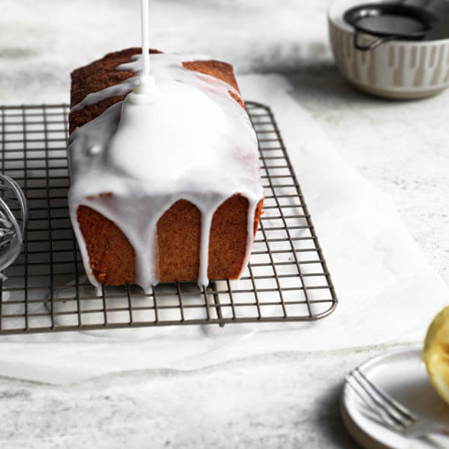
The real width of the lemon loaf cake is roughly 117 millimeters.
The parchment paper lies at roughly 962 millimeters from the camera.
